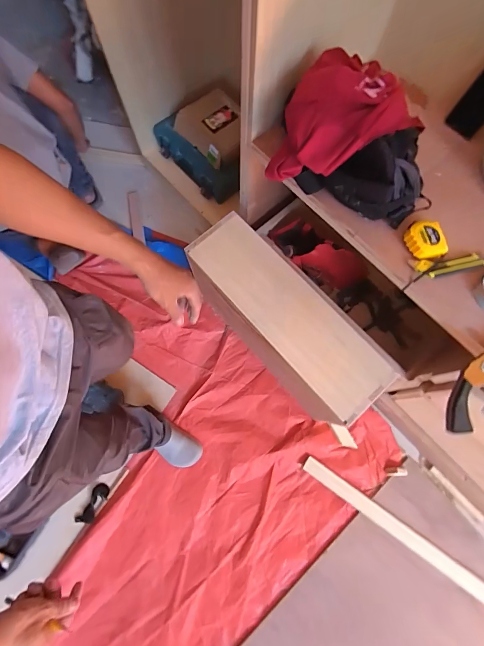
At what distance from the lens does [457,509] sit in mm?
1145

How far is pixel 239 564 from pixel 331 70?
1.30m

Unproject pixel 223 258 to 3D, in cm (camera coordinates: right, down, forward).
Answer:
(-5.3, -18.4, 94.6)

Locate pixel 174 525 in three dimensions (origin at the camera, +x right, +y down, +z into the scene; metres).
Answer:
(-0.212, 0.631, 1.115)

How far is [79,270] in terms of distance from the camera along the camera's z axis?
1290 millimetres

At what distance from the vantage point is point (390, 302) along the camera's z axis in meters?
1.17

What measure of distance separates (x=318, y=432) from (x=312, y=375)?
0.38 m

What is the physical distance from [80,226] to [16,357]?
166 mm

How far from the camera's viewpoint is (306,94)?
1.843 feet

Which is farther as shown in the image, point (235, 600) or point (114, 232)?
point (235, 600)

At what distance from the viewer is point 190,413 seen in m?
1.19

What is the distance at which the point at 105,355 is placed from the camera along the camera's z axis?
2.408 feet

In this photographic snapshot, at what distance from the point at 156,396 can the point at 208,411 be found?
0.611ft

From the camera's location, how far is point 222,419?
1191 mm

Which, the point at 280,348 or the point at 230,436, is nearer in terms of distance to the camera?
the point at 280,348

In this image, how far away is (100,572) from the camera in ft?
3.54

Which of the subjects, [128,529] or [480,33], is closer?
[480,33]

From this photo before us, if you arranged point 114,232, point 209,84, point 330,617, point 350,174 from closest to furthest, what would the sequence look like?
point 114,232
point 350,174
point 330,617
point 209,84

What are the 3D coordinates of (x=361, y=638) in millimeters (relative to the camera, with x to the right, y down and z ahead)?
(331, 866, 1007)

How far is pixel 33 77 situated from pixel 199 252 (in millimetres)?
785

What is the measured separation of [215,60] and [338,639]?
1713 millimetres

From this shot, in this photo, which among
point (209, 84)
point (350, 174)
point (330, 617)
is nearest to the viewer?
point (350, 174)

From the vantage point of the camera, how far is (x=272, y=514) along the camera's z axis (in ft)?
3.69
